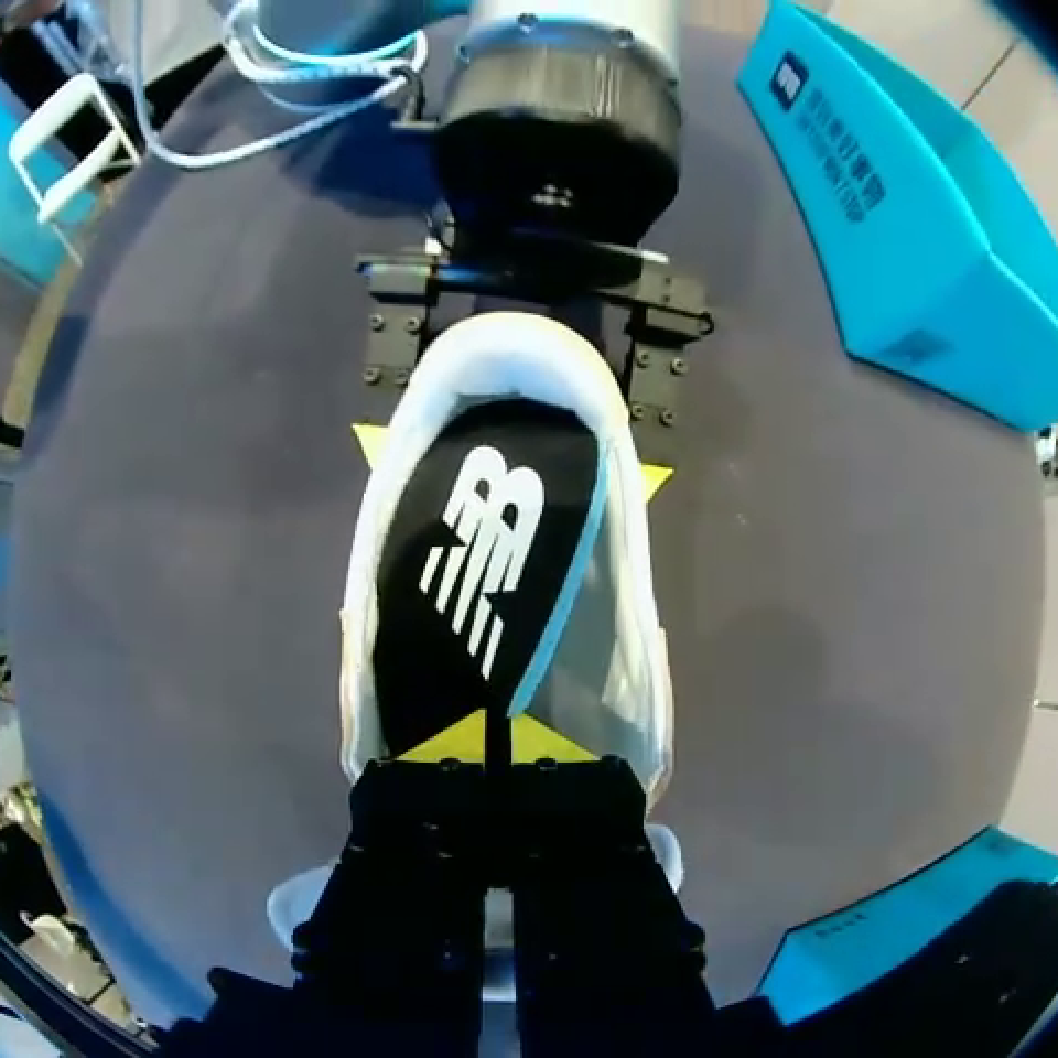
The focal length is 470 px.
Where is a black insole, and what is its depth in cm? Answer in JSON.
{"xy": [497, 501], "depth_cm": 11.7}
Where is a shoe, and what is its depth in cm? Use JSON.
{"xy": [501, 594], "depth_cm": 11.5}
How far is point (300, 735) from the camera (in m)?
0.21
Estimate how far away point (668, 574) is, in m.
0.22
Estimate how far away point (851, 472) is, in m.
0.22
